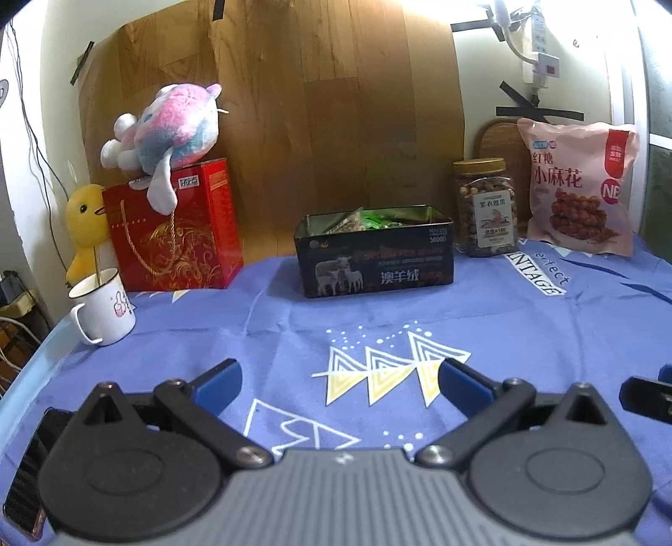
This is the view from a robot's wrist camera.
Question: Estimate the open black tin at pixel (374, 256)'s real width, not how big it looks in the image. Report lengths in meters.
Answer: roughly 0.195 meters

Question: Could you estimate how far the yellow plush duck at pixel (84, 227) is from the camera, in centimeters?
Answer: Estimated at 38.4 centimeters.

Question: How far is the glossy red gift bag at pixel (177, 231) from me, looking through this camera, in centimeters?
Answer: I'd estimate 41.4 centimeters.

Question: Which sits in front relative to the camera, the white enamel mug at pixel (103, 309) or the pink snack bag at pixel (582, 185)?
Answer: I'd say the white enamel mug.

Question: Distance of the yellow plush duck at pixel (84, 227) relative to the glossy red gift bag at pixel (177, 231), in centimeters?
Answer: Straight line: 19.1 centimeters.

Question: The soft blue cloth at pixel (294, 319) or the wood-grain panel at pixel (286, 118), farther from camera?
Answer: It would be the wood-grain panel.

